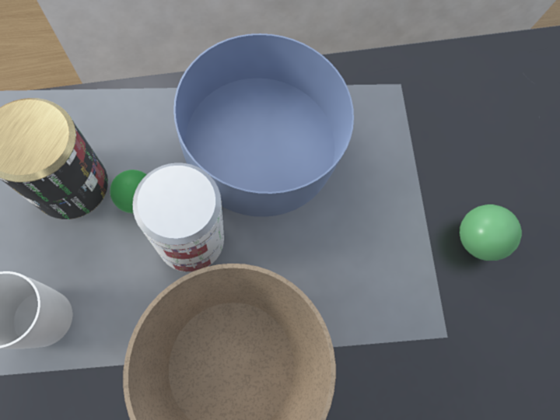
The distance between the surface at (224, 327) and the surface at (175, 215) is 14 cm.
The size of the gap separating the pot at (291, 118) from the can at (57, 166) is 8 cm.
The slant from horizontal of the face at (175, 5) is 90°.
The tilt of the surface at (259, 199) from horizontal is 89°.
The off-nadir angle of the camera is 19°.
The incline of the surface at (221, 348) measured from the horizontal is 0°.
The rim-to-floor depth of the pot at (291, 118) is 7 cm.
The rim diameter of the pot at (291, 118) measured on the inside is 17 cm.
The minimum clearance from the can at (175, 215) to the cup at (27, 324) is 9 cm.
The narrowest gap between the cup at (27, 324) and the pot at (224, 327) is 7 cm.
